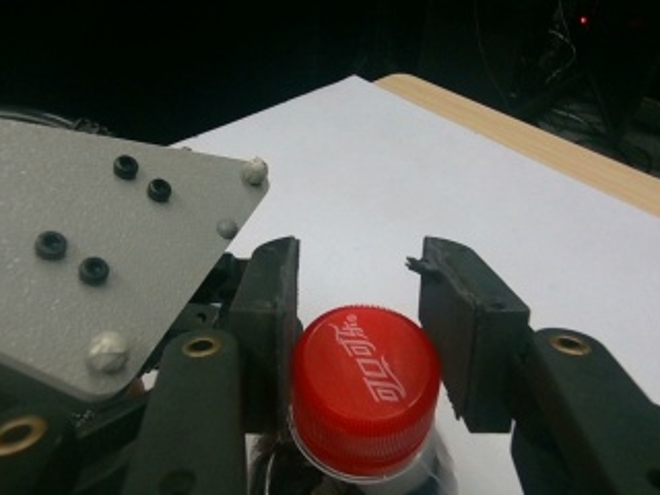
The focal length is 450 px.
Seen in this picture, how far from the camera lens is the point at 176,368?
68mm

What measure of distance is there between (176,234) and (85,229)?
0.52 inches

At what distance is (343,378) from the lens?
9.5cm

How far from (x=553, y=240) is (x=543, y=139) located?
0.660 ft

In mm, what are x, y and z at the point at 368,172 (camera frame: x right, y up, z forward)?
(38, 75, 448)

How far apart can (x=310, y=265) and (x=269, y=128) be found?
22.2 centimetres

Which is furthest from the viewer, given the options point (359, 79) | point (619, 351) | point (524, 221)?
point (359, 79)

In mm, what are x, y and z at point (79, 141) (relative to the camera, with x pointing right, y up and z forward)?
(-39, 17, 69)

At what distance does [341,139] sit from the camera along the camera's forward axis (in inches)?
19.45

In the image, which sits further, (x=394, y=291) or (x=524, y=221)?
(x=524, y=221)

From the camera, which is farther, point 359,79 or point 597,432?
point 359,79

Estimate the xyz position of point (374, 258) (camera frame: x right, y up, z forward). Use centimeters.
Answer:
(3.5, -0.9, 36.2)

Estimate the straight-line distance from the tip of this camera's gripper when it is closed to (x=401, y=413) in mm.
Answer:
36

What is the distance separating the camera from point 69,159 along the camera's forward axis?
66 millimetres

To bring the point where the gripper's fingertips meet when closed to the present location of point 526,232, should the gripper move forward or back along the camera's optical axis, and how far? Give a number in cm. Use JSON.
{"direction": "forward", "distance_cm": 27.1}

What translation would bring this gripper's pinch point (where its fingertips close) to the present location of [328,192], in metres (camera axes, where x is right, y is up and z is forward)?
(-0.008, 0.058, 0.312)

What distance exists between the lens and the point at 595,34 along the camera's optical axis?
1735 mm

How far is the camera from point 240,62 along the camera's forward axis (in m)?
1.232

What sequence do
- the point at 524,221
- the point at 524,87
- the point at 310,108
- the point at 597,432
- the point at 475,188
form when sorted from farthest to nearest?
the point at 524,87
the point at 310,108
the point at 475,188
the point at 524,221
the point at 597,432

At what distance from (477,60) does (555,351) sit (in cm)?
168.3

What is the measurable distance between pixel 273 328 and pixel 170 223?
27mm

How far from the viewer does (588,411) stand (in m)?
0.065

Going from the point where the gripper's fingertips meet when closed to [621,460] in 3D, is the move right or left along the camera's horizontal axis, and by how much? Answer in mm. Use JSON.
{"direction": "right", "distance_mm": 30}

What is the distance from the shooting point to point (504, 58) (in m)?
1.515

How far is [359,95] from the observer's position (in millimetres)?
571

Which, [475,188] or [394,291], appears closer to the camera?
[394,291]

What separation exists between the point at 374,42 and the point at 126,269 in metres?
1.712
